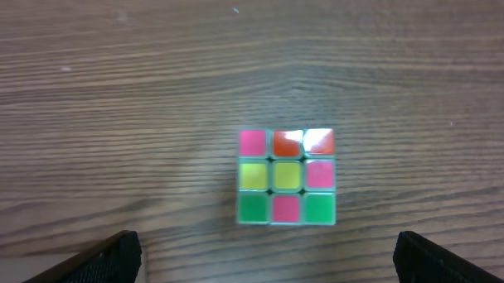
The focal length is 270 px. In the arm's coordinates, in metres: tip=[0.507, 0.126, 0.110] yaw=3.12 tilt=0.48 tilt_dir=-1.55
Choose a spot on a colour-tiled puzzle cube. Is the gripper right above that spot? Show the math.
Colour-tiled puzzle cube: pixel (286, 168)
Going straight down, the gripper lands at: (265, 214)
Error right in the image ≈ 0.011 m
Error up in the image ≈ 0.025 m
Image right, in the arm's axes = (cos(yaw), sin(yaw)) = (cos(3.12), sin(3.12)) = (-1.000, 0.022)
Image up, in the arm's axes = (-sin(yaw), cos(yaw)) = (-0.022, -1.000)
Move = error right * image right + error up * image up = 0.011 * (-1.000, 0.022) + 0.025 * (-0.022, -1.000) = (-0.012, -0.025) m
Target = tip + move = (0.507, 0.126) + (-0.012, -0.025) = (0.495, 0.101) m
Length of the move = sqrt((-0.012)^2 + (-0.025)^2) = 0.028 m
Lined up (within 0.02 m)? 0.028 >= 0.02, so no
